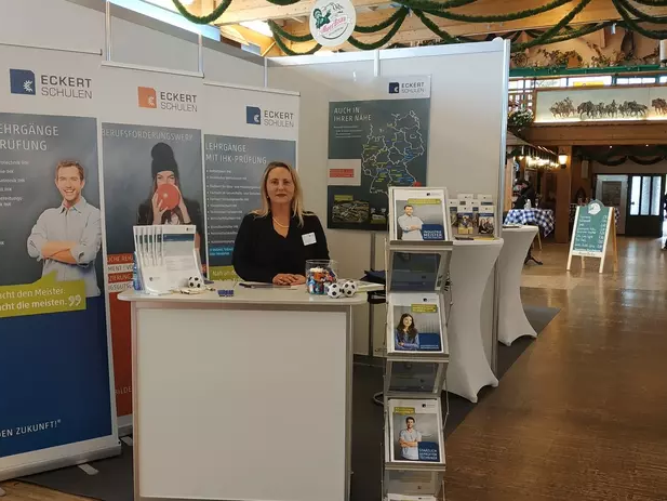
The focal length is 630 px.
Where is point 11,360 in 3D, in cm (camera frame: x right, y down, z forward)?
(-148, 51, 285)

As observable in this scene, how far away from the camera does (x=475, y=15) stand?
681 centimetres

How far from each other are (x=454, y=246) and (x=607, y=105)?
1279 cm

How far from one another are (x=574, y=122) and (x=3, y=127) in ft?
47.7

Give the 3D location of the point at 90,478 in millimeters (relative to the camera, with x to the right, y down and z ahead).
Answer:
(-1116, 1046, 2859)

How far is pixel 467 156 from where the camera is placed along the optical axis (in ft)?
15.0

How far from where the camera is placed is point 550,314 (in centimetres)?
692

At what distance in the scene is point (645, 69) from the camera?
14303mm

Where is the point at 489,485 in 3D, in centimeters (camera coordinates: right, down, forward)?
(70, 106, 286)

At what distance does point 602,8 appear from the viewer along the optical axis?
6.85 meters

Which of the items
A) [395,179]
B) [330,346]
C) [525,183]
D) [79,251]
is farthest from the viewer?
[525,183]

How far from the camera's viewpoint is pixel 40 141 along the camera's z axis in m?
2.88

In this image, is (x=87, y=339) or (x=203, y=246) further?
(x=203, y=246)

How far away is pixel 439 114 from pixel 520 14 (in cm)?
251

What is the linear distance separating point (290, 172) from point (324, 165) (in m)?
1.83

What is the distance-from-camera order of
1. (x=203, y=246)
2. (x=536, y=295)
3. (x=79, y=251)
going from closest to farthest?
(x=79, y=251) < (x=203, y=246) < (x=536, y=295)

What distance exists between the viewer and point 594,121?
14968 mm

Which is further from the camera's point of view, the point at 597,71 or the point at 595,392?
the point at 597,71

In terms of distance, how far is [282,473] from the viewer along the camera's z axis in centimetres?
252

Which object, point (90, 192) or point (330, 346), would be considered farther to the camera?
point (90, 192)

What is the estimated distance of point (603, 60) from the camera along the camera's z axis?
15.5 metres

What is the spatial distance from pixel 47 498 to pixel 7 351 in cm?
68

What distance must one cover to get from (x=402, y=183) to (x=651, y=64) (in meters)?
12.5
